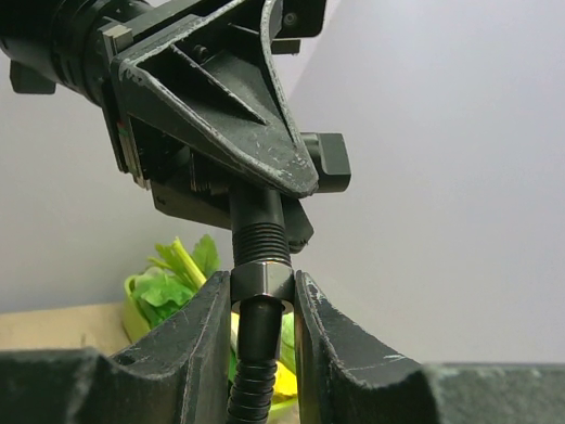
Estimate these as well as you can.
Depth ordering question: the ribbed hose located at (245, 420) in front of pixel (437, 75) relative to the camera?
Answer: yes
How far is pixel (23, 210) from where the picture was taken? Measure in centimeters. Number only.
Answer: 63.3
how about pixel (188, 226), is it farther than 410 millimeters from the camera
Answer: yes
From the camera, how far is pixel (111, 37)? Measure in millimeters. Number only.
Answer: 156
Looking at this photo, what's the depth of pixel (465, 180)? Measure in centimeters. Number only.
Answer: 73.6
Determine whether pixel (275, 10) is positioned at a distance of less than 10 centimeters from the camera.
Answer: no
